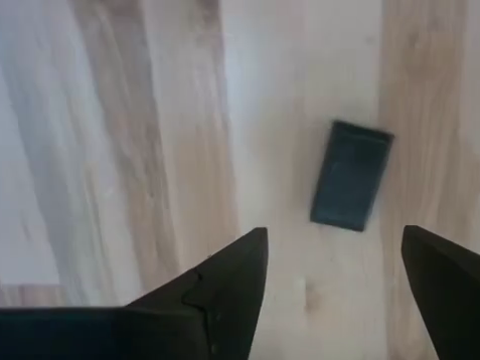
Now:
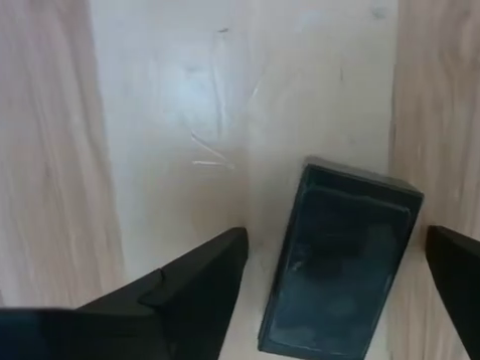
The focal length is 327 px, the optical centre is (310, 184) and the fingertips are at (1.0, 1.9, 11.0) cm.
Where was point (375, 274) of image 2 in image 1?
[370, 176]
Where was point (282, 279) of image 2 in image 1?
[323, 180]
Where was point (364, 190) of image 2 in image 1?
[363, 132]
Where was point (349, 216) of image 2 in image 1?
[356, 145]
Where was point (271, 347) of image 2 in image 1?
[317, 219]
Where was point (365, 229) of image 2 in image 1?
[364, 152]
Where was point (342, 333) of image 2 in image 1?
[353, 210]
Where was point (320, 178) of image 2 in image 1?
[341, 126]
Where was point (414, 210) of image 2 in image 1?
[389, 142]
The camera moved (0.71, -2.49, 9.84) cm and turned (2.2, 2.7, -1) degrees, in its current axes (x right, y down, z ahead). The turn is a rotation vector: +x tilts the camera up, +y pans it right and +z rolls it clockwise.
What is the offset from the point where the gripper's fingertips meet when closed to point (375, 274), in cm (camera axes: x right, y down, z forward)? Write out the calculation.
Same point in image 1: (370, 176)
Lens distortion: small
Corrected for the turn = (370, 176) rotated by (-2.2, -2.7, 1) degrees = (354, 189)
Shift in y = 189 - 274 = -85 px
Pixels from centre = 189 - 184 = 5 px
Depth = (focal length * move down - pixels from centre * move ahead) / shift = (327 * (-2.49) - 5 * 9.84) / (-85) = (-814.23 - 49.2) / (-85) = -863.43 / (-85) = 10.2 cm
Right of the camera = (x - centre x) * depth / focal length = (375 - 310) * 10.2 / 327 = 2.0 cm
Down from the camera = (y - centre y) * depth / focal length = (274 - 184) * 10.2 / 327 = 2.8 cm
From the fingertips = (right, down, depth) - fingertips = (2.0, 2.8, 10.2) - (1.0, 1.9, 11.0) = (1.0, 0.9, -0.8) cm
If I closed now, would that point be between the fingertips? yes
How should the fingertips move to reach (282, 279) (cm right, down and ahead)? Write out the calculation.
Same point in image 1: (323, 180)
Lens distortion: small
Corrected for the turn = (323, 180) rotated by (-2.2, -2.7, 1) degrees = (308, 193)
Shift in y = 193 - 279 = -86 px
Pixels from centre = 193 - 184 = 9 px
Depth = (focal length * move down - pixels from centre * move ahead) / shift = (327 * (-2.49) - 9 * 9.84) / (-86) = (-814.23 - 88.56) / (-86) = -902.79 / (-86) = 10.5 cm
Right of the camera = (x - centre x) * depth / focal length = (282 - 310) * 10.5 / 327 = -0.9 cm
Down from the camera = (y - centre y) * depth / focal length = (279 - 184) * 10.5 / 327 = 3.1 cm
From the fingertips = (right, down, depth) - fingertips = (-0.9, 3.1, 10.5) - (1.0, 1.9, 11.0) = (-1.9, 1.2, -0.5) cm
If I closed now, would that point be between the fingertips? yes
